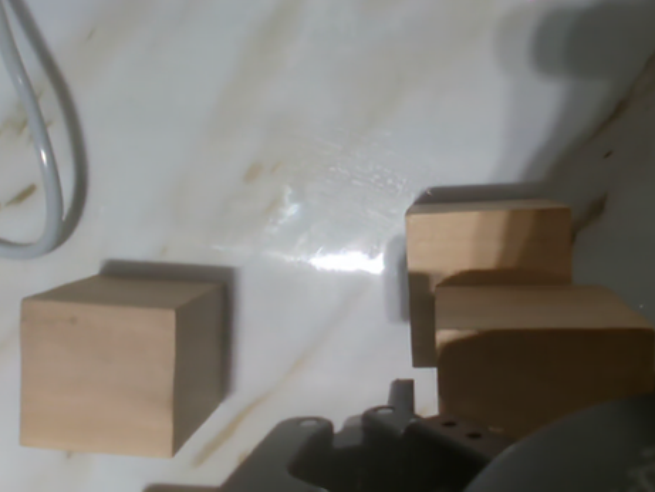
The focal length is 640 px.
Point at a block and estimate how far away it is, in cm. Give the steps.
Pixel: (121, 334)
Edge pixels: (21, 360), (223, 372)
Span in pixels = √((223 − 21)² + (372 − 360)²) = 202 px
Actual span ≈ 8.1 cm
Depth = focal length × actual span / span in pixels = 640 × 8.1 / 202 = 25.7 cm
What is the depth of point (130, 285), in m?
0.283
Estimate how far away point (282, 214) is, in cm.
29.4
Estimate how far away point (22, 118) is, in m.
0.295
